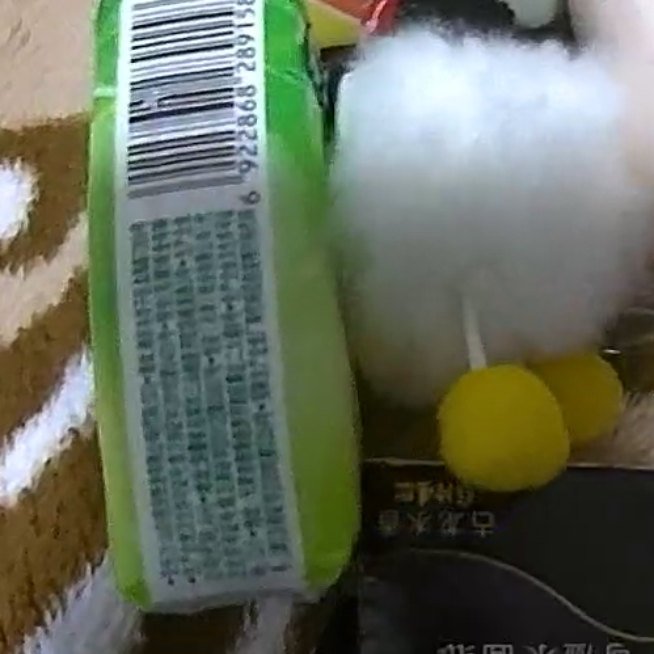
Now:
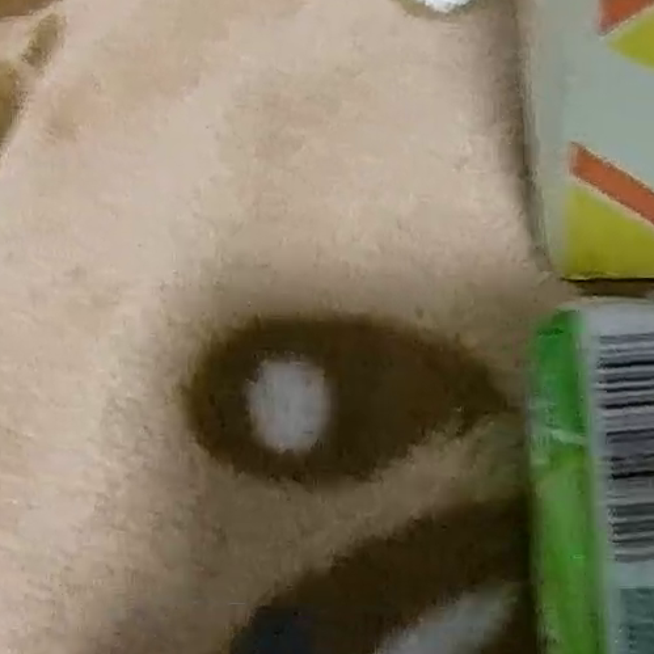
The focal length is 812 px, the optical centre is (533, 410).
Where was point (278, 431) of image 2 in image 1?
out of view
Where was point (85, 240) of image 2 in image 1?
out of view
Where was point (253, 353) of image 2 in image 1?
out of view
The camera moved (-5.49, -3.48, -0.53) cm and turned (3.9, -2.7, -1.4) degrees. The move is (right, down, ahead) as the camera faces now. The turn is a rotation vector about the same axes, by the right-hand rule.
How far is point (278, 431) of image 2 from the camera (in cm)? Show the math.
Match in image 1: out of view, so can't triangulate
Depth ≈ 14.5 cm
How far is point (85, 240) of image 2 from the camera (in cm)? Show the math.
Match in image 1: out of view, so can't triangulate
Depth ≈ 16.5 cm
